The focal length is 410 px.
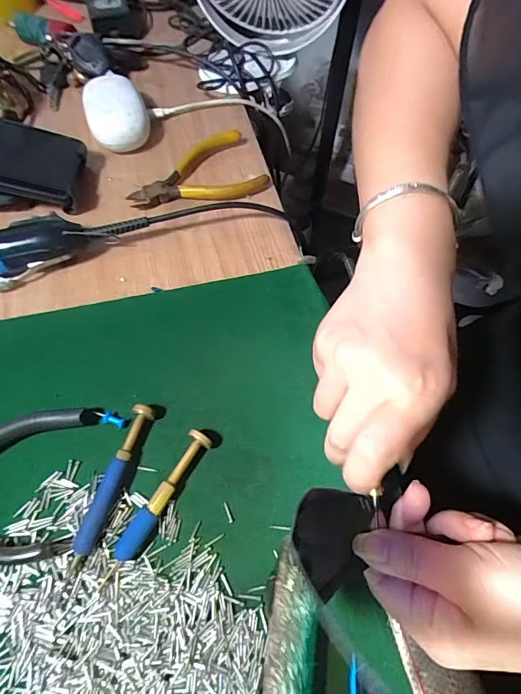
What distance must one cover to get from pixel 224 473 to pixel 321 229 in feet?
4.060

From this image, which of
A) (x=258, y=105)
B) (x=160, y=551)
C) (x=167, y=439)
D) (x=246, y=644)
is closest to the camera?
(x=246, y=644)

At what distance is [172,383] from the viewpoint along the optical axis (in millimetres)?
277

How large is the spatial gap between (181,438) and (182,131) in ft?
1.049

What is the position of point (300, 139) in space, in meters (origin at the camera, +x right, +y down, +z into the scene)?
(0.139, -0.725, 1.431)

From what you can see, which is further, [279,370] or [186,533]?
[279,370]

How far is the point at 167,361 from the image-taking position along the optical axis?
28.5cm

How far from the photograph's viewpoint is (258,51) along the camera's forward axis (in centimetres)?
44.6

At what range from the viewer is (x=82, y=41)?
42.1cm

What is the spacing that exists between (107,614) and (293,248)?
274 mm

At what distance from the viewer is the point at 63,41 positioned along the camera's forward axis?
42.9 cm

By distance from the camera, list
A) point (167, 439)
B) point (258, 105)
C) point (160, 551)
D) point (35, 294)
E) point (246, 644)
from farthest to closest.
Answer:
1. point (258, 105)
2. point (35, 294)
3. point (167, 439)
4. point (160, 551)
5. point (246, 644)

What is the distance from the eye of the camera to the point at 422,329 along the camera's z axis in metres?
0.193

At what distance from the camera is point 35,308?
310mm

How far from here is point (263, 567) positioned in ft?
0.744

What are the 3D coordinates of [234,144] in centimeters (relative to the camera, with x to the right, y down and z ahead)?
(-2.5, -19.5, 39.4)

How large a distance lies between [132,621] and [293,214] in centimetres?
119.0

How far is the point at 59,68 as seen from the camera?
438 mm

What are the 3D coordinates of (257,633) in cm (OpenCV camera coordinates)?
(-0.2, 14.8, 21.2)

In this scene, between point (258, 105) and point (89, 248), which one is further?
point (258, 105)

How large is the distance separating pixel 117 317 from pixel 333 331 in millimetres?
171

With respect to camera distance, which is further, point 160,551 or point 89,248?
point 89,248

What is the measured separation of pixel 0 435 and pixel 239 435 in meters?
0.145
